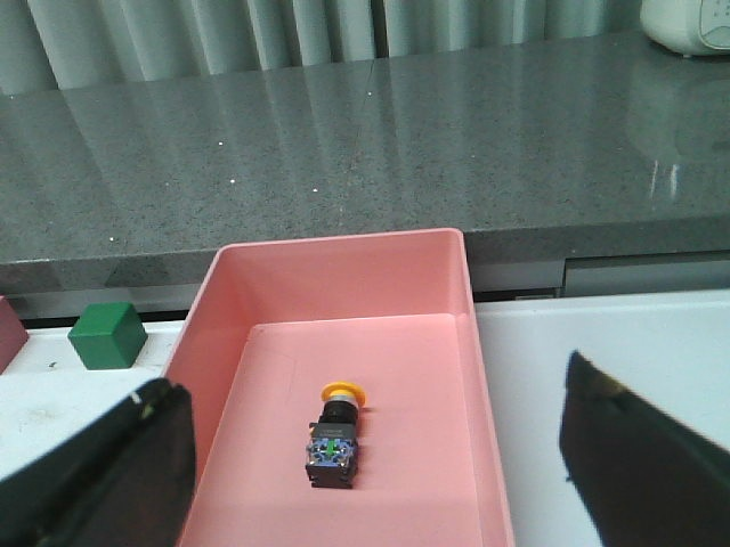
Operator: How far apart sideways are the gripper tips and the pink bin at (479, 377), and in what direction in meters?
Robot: right 0.075
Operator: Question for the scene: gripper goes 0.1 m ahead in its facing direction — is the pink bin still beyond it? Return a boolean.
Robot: True
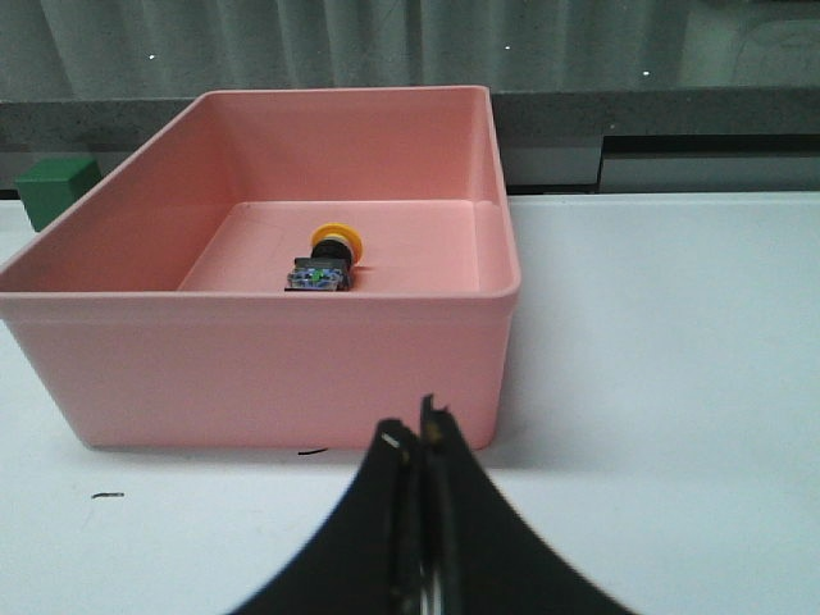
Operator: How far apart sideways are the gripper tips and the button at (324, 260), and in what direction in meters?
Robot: left 0.060
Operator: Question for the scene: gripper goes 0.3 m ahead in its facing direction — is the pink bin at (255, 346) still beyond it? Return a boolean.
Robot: False
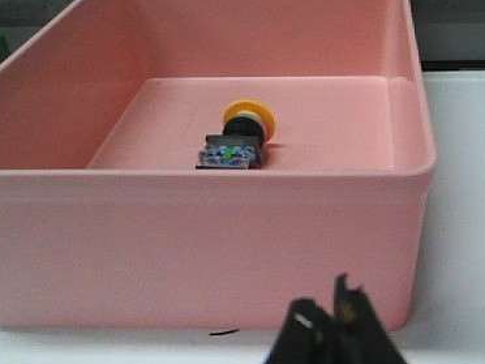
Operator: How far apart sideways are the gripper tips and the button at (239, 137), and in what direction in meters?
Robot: left 0.058
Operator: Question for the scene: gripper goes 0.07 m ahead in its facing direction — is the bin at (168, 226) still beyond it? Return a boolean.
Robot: True
